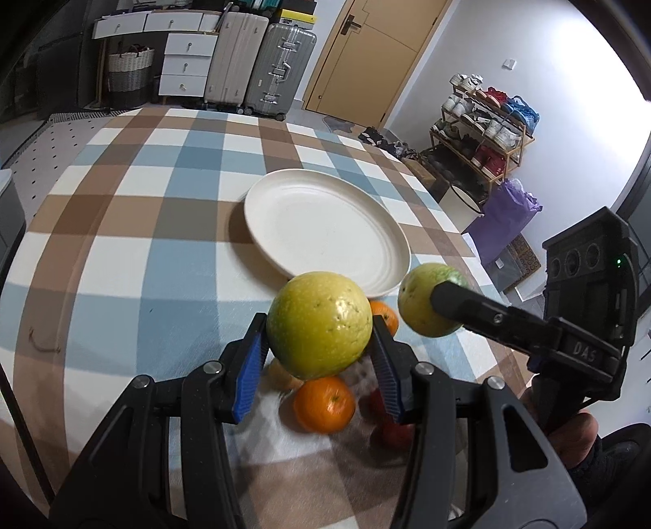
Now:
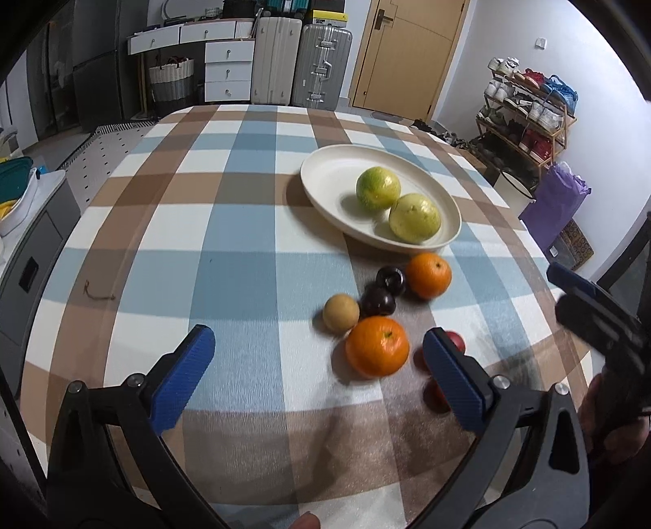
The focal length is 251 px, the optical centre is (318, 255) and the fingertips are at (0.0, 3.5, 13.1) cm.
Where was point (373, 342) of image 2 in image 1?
[320, 405]
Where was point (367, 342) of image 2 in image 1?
[314, 404]
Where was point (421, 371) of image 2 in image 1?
[370, 416]
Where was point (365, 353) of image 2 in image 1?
[312, 413]
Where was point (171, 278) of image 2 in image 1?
[112, 330]
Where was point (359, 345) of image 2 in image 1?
[306, 406]
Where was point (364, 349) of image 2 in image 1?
[311, 410]
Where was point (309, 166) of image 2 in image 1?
[255, 196]
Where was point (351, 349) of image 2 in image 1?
[298, 408]
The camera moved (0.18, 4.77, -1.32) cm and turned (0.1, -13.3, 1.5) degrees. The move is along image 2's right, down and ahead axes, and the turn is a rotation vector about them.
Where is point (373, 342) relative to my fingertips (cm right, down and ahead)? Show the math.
In image 1: (320, 405)
Lens distortion: too large to triangulate
Depth by eye ≈ 16.7 cm
Right of the camera ≈ 3.8 cm
Down from the camera ≈ 6.2 cm
From the fingertips = (right, down, depth) − fingertips = (3.8, 6.2, 16.7) − (0.0, 3.5, 13.1) = (3.8, 2.7, 3.6) cm
If I closed now, would that point be between the fingertips? no
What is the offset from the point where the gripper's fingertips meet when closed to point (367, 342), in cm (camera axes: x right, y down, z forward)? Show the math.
In image 1: (314, 404)
Lens distortion: too large to triangulate
Depth by eye ≈ 16.8 cm
Right of the camera ≈ 3.4 cm
Down from the camera ≈ 6.1 cm
From the fingertips = (right, down, depth) − fingertips = (3.4, 6.1, 16.8) − (0.0, 3.5, 13.1) = (3.4, 2.6, 3.7) cm
If I closed now, would that point be between the fingertips? no
